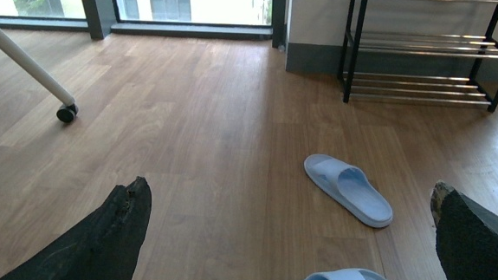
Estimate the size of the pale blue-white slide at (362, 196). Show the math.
Real size ≈ 23.6 cm
Opposite edges: (311, 155), (392, 220)
Apparent size = sqrt((392 - 311)^2 + (220 - 155)^2) = 104 px
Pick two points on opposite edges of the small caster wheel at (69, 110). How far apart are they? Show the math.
Real size ≈ 6.5 cm
Opposite edges: (60, 120), (75, 104)
Apparent size = sqrt((75 - 60)^2 + (120 - 104)^2) = 22 px
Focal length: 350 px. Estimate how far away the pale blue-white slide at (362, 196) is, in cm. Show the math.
Depth = focal length * real size / apparent size = 350 * 23.6 / 104 = 79.4 cm
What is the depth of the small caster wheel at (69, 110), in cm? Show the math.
Depth = focal length * real size / apparent size = 350 * 6.5 / 22 = 103.4 cm
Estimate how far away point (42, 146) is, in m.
0.938
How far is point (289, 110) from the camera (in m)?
1.090
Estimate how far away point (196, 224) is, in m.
0.718
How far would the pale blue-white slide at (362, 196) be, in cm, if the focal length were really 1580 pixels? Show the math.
Depth = focal length * real size / apparent size = 1580 * 23.6 / 104 = 358.5 cm
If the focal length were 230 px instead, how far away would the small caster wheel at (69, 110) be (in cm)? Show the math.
Depth = focal length * real size / apparent size = 230 * 6.5 / 22 = 68.0 cm
